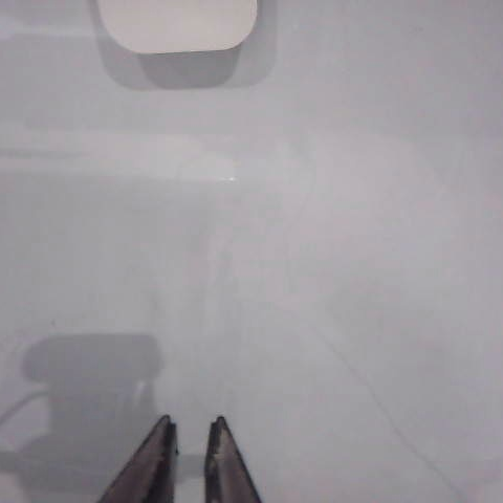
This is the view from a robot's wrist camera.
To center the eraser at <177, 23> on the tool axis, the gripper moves 1.8 cm to the left and 5.9 cm up.
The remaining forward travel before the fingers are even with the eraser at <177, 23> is 14.5 cm.
